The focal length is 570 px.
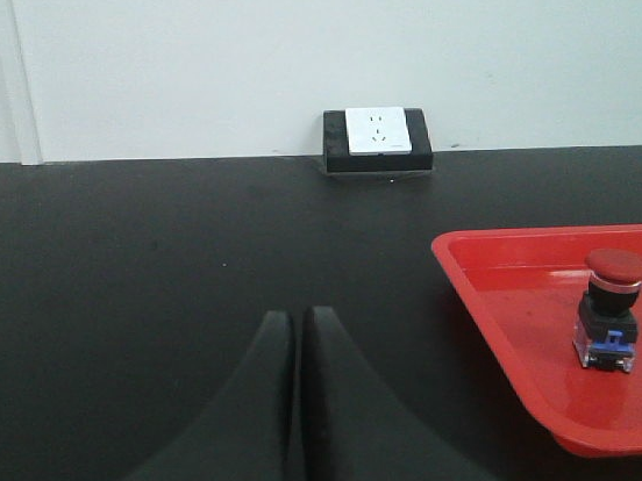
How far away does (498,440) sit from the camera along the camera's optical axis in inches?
13.61

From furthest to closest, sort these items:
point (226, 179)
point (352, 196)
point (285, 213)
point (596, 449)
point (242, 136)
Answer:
point (242, 136), point (226, 179), point (352, 196), point (285, 213), point (596, 449)

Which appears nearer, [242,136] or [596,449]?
[596,449]

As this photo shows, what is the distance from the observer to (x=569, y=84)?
85.1 centimetres

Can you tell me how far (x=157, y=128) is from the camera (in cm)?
84.4

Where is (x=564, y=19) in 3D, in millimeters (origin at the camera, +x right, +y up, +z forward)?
(343, 313, 807)

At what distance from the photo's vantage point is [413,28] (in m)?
0.800

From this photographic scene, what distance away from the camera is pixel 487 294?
491 mm

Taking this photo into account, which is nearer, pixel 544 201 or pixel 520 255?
pixel 520 255

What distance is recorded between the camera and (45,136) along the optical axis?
2.754ft

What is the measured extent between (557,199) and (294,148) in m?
0.376

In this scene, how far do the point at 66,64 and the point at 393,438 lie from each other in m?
0.857

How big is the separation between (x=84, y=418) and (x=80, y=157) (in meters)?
0.588

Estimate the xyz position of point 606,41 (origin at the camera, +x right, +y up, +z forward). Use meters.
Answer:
(0.409, 0.287, 0.826)

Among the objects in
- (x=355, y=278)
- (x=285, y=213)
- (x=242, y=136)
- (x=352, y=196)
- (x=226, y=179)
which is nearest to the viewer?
(x=355, y=278)

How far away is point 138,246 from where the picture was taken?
1.920ft

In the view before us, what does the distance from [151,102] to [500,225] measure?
1.708 ft

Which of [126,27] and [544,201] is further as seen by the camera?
[126,27]

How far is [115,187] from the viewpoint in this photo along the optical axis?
2.437 feet

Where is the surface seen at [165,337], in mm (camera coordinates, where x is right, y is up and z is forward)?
(-119, -74, 441)

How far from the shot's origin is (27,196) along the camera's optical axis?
2.357ft

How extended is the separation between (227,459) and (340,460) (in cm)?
1.3

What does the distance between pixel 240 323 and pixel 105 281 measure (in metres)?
0.148
